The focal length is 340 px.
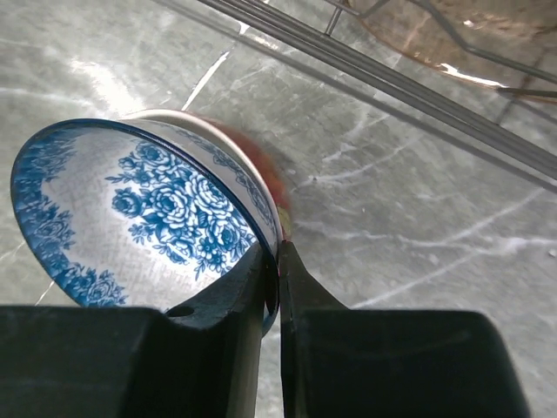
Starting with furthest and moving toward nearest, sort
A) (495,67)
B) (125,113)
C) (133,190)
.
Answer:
(125,113), (495,67), (133,190)

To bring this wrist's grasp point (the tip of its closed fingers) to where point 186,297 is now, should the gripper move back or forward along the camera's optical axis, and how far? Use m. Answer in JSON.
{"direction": "forward", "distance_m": 0.037}

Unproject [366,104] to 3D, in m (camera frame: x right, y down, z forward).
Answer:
(0.051, -0.064, 0.212)

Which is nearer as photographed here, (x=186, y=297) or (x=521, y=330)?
(x=186, y=297)

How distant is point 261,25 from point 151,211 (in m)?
0.12

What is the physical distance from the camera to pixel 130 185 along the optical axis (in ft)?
0.56

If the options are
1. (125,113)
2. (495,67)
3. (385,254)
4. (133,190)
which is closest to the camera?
(133,190)

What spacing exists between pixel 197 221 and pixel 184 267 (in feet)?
0.09

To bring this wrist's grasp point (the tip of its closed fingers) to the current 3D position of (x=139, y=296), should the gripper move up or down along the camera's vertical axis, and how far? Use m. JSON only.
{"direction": "down", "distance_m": 0.029}

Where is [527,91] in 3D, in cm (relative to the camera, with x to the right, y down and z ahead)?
(14.6, -7.0, 20.4)

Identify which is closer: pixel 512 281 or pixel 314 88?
pixel 314 88

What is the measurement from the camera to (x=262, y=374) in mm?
289

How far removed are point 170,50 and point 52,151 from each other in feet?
0.34

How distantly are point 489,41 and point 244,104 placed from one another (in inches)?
5.56

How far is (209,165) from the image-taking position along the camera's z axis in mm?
113

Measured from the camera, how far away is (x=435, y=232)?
240 millimetres

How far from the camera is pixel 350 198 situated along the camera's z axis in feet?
0.77

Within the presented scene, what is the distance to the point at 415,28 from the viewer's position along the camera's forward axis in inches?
7.50

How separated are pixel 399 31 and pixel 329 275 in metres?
0.17

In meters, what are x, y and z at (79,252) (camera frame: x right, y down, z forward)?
(-0.103, 0.023, 0.170)

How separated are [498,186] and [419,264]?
0.245 ft

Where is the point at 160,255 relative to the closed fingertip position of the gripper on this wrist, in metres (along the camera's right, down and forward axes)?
(-0.063, 0.008, 0.039)

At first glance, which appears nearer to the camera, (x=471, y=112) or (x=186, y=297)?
(x=186, y=297)

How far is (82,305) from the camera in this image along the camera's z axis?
0.17 meters

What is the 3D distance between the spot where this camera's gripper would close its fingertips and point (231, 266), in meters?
0.04

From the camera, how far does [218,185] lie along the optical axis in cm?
11.2

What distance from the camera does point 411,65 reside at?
20.3 centimetres
